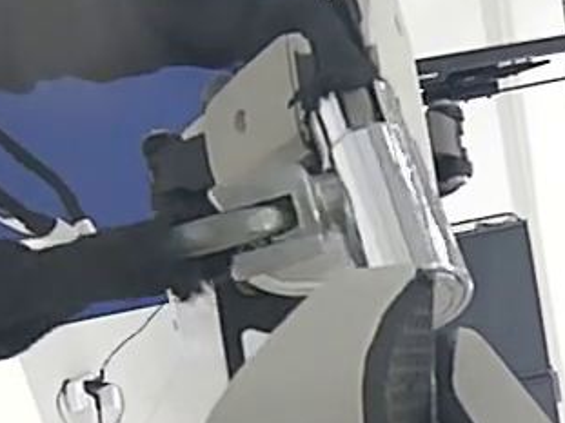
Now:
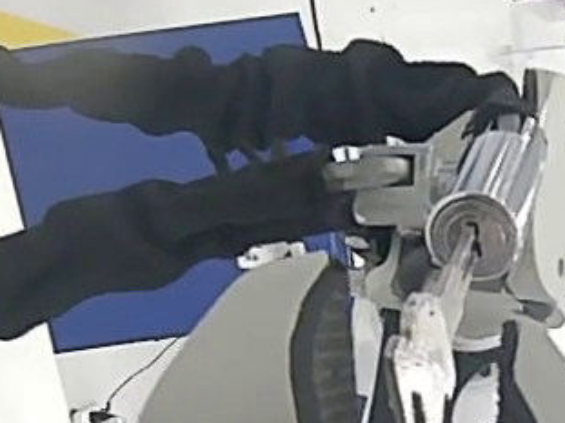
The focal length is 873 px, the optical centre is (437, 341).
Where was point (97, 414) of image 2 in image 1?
[91, 382]
